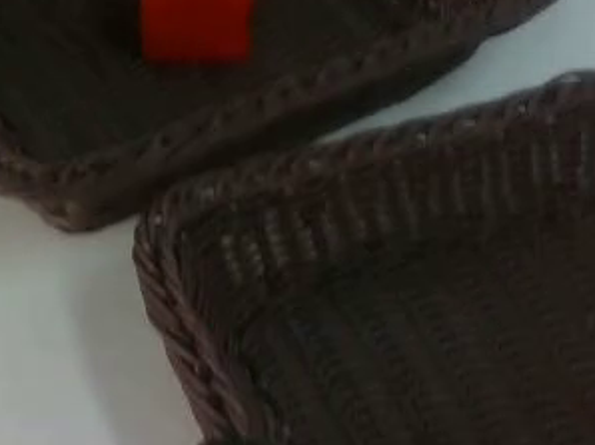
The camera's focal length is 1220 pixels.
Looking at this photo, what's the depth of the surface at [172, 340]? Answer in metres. About 0.423 metres from the camera.
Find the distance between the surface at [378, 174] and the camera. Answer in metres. 0.491 metres or so.
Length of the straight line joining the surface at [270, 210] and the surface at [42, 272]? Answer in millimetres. Around 104 millimetres, point to point.
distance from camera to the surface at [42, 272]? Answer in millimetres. Around 509 millimetres.
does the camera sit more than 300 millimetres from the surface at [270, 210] yep
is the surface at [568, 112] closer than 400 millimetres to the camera nope
